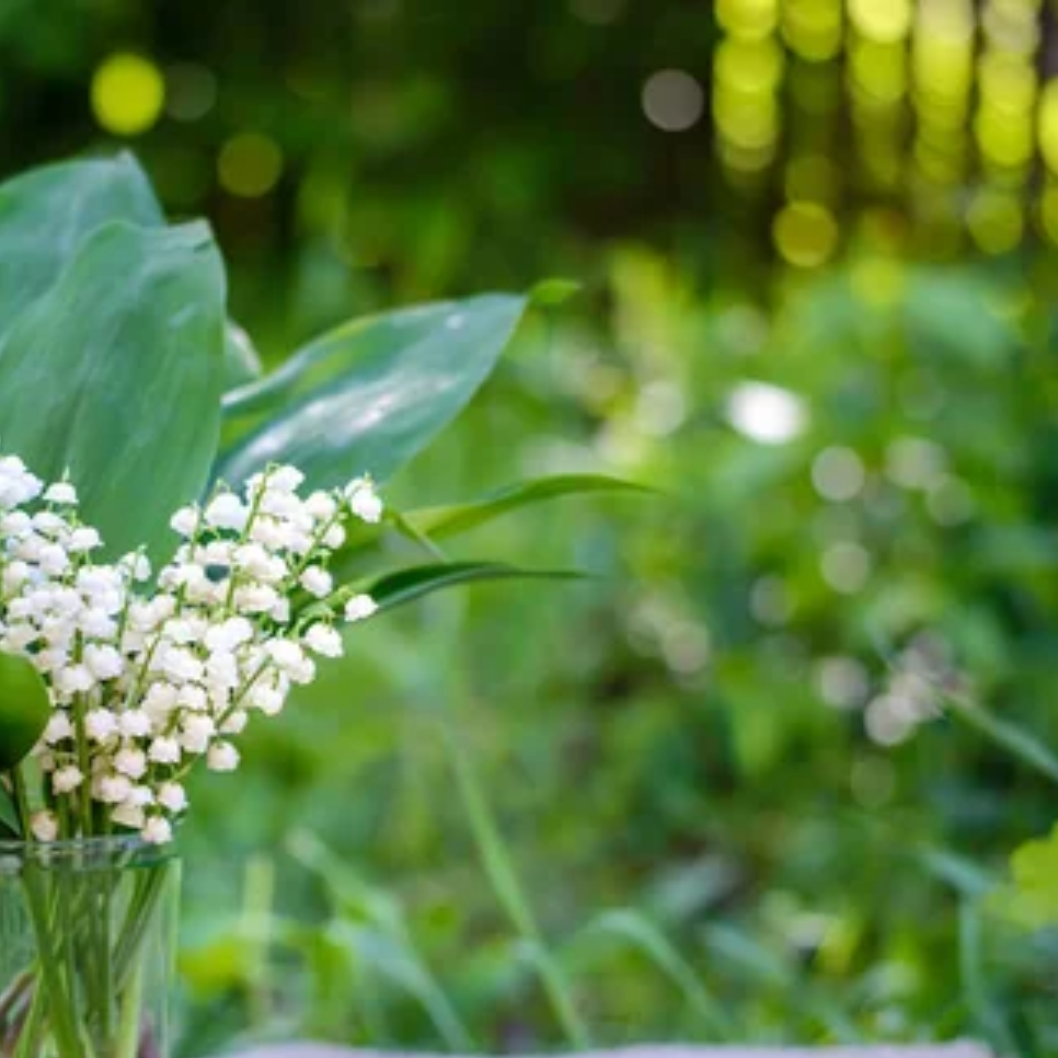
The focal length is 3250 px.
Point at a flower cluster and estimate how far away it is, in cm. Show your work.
Pixel: (156, 632)
Edges: (18, 780), (379, 501)
Size in pixels = √((379 − 18)² + (780 − 501)²) = 456 px
Actual size ≈ 11.2 cm
Depth = focal length × actual size ÷ size in pixels = 3250 × 11.2 ÷ 456 = 79.8 cm
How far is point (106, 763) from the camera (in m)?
0.81
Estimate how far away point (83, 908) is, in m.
0.83
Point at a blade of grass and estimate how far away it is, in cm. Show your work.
Pixel: (514, 898)
Edges: (448, 737), (579, 1046)
Size in pixels = √((579 − 448)² + (1046 − 737)²) = 336 px
Actual size ≈ 12.1 cm
Depth = focal length × actual size ÷ size in pixels = 3250 × 12.1 ÷ 336 = 117.0 cm
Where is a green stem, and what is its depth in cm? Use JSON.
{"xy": [64, 1013], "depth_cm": 83.1}
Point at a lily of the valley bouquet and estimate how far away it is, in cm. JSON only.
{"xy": [11, 589], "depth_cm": 78.4}
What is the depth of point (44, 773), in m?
0.82
